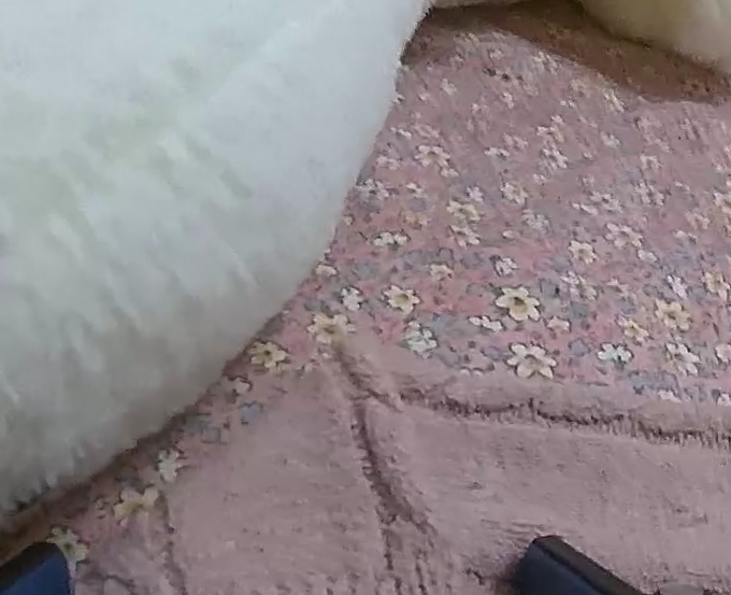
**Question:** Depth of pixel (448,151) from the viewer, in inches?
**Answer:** About 11in

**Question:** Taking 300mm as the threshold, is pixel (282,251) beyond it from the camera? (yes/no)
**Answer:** No

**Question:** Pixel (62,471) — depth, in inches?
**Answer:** About 5in

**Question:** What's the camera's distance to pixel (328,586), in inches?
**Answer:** About 6in

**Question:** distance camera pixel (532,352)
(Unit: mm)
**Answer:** About 203mm

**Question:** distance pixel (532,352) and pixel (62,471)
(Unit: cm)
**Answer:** About 12cm

